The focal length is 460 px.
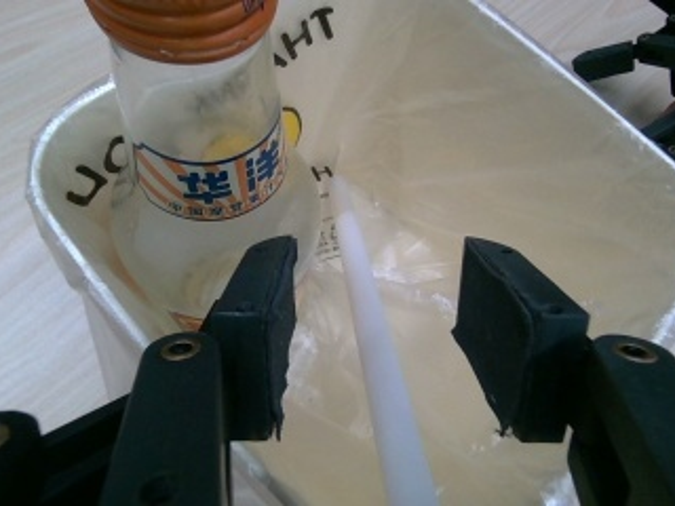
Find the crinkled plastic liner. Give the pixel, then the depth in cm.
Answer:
(513, 159), 19.1 cm

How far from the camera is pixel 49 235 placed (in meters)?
0.111

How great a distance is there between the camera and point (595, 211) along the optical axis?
6.86 inches

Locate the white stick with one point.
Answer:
[372,348]

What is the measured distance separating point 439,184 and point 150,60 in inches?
7.14

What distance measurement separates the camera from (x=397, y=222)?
0.277 meters

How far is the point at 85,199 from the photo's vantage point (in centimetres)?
13.2

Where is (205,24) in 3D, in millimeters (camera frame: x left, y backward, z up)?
(20, -68, 34)

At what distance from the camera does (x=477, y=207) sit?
223mm

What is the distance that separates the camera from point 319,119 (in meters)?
0.228

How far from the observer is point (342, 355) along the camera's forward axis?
0.248 meters

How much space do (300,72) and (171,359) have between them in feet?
0.496

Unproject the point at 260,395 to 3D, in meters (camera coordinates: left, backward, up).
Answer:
(0.013, -0.077, -0.024)

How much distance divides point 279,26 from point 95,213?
91mm

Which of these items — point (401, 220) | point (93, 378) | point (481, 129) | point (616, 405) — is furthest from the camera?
point (401, 220)

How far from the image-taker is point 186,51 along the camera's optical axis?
7.1cm

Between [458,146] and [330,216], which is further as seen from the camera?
[330,216]

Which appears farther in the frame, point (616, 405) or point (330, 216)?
point (330, 216)
